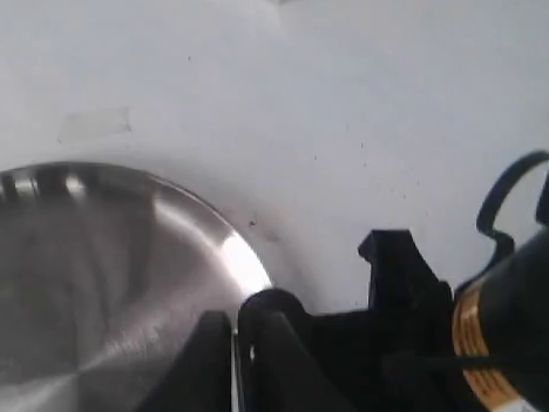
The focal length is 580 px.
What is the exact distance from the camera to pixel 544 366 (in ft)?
0.56

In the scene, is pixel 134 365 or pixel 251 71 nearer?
pixel 134 365

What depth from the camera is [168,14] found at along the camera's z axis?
443mm

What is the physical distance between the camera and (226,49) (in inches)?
17.59

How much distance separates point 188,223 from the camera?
378 millimetres

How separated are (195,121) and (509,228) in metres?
0.26

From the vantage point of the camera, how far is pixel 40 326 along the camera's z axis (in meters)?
0.33

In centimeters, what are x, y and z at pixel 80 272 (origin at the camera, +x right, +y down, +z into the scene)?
(-12.0, 4.1, 35.1)

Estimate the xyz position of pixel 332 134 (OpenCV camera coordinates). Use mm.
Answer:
(44, -55, 447)

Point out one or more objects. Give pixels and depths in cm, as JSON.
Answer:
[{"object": "plate", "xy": [40, 297], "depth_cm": 33.9}]

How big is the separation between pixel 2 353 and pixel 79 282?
2.25 inches

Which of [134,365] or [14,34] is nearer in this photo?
[134,365]

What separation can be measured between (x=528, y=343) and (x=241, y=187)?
25.7 centimetres

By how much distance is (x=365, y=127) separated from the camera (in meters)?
0.46

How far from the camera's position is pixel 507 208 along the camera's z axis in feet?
1.54

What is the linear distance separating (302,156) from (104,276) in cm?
16.8

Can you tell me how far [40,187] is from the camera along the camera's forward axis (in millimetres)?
357
